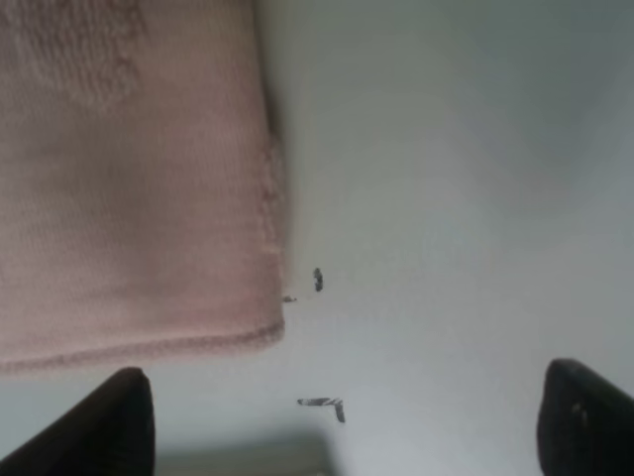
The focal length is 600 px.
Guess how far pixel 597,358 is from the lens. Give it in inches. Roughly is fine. Around 6 inches.
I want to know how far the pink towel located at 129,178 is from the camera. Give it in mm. I'd estimate 141 millimeters.
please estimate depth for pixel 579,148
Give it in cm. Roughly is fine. Close to 14 centimeters.
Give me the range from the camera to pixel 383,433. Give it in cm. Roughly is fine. Its depth is about 17 centimeters.
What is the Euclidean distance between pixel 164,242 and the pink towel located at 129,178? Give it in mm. Around 17 millimeters.
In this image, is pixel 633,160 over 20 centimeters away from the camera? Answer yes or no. no
